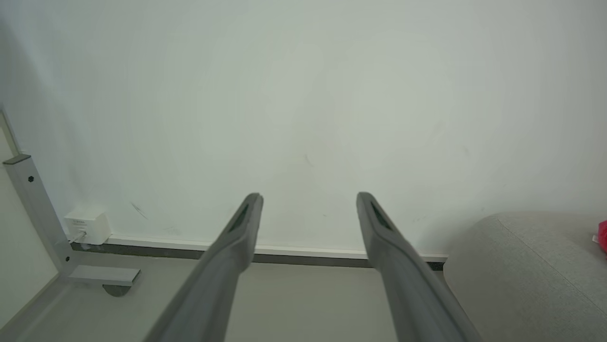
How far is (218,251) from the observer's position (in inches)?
2.93

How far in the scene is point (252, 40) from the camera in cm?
47.3

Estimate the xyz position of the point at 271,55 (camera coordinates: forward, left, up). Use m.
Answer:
(0.486, 0.070, 0.269)

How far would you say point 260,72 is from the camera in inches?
19.67

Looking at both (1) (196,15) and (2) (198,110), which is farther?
(2) (198,110)

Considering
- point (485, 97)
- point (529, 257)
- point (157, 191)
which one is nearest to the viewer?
point (529, 257)

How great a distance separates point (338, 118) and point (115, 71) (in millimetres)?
509

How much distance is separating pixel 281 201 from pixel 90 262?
600mm

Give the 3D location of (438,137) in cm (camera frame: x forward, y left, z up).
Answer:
(58.1, -34.3, 11.1)

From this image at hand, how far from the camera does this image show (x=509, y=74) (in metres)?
0.515

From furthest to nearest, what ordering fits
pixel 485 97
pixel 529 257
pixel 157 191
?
pixel 157 191, pixel 485 97, pixel 529 257

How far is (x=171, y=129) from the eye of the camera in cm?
54.8

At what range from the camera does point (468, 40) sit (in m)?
0.482

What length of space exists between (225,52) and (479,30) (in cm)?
54.5

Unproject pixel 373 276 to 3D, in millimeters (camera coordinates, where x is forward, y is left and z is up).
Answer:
(748, -227, -310)

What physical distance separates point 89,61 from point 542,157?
1161 millimetres

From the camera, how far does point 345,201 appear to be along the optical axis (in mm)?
659

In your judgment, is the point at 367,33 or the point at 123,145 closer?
the point at 367,33

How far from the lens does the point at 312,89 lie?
20.45 inches

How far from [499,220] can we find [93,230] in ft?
3.438

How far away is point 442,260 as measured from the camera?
76.8 centimetres

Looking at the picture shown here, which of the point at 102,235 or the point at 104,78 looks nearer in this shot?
the point at 104,78

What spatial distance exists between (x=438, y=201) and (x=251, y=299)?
60.5cm
